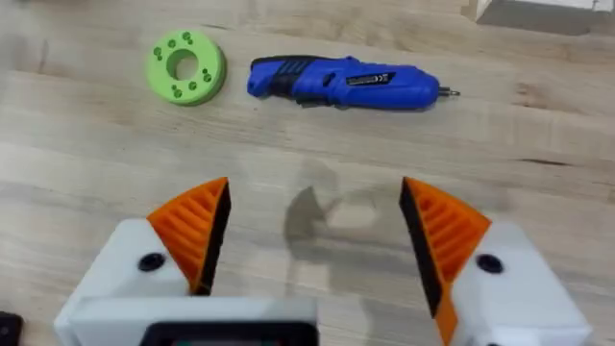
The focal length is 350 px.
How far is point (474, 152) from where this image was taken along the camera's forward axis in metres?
0.39

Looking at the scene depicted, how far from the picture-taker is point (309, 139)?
0.40 meters

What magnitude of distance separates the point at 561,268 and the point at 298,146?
1.013ft

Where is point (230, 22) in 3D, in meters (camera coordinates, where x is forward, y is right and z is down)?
(0.425, -0.099, -0.176)

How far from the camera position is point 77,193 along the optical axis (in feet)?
1.39

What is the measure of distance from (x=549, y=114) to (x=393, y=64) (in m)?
0.18

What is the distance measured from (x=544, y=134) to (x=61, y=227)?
0.56 metres

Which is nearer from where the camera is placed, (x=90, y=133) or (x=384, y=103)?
(x=384, y=103)

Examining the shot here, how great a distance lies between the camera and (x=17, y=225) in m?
0.43

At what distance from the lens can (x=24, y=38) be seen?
44.6cm

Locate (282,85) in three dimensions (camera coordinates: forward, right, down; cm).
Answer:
(37.9, -3.2, -8.9)

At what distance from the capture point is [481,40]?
0.40 meters

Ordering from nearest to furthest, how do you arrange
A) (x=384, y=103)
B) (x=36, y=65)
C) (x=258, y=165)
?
(x=384, y=103) → (x=258, y=165) → (x=36, y=65)

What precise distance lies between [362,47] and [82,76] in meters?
0.35

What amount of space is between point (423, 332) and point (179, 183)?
12.55 inches

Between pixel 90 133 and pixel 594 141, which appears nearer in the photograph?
pixel 594 141

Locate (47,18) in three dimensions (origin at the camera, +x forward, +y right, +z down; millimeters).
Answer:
(446, -336, -189)

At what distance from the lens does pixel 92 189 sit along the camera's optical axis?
42.1 centimetres

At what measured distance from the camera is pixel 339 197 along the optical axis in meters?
0.40

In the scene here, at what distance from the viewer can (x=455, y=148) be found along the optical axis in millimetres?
389

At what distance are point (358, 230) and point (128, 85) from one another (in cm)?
32.7

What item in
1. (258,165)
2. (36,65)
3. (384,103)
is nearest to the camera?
(384,103)

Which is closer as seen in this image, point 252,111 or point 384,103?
point 384,103
